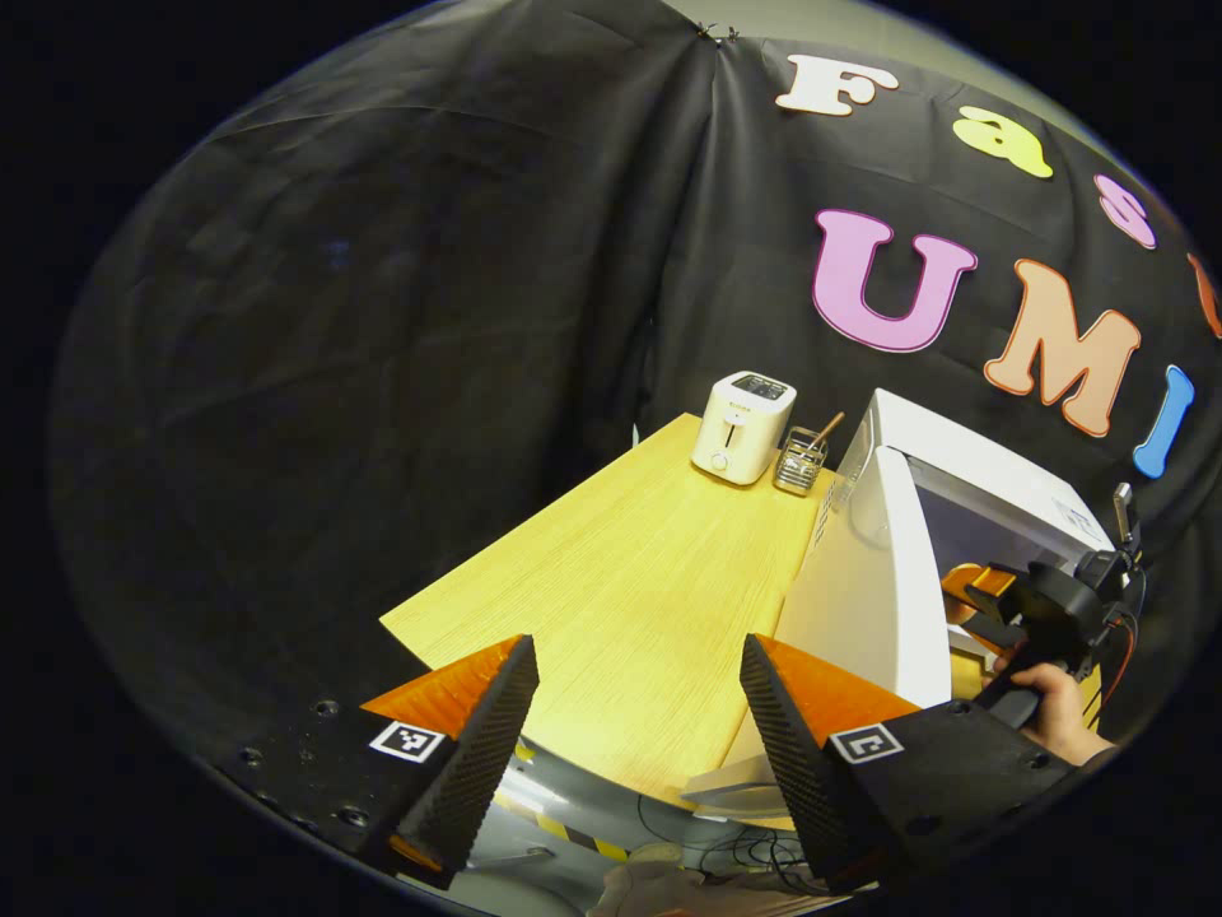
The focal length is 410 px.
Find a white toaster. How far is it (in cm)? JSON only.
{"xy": [744, 428], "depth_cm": 65.0}
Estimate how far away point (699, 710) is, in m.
0.32
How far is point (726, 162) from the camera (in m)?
0.68
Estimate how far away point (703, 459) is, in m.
0.70
